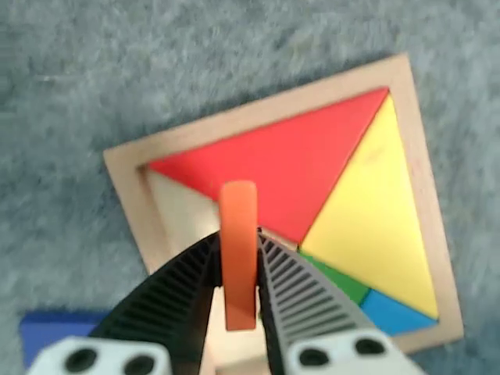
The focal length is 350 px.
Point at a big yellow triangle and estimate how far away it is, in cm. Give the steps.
Position in the image: (365, 234)
Edges: (310, 228), (414, 206)
Span in the image = sqrt((414 - 310)^2 + (228 - 206)^2) = 106 px
True span ≈ 4.2 cm
Distance from the camera = focal length * true span / span in the image = 350 * 4.2 / 106 = 13.9 cm
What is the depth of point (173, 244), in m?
0.15
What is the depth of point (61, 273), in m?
0.16
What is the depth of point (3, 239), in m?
0.15
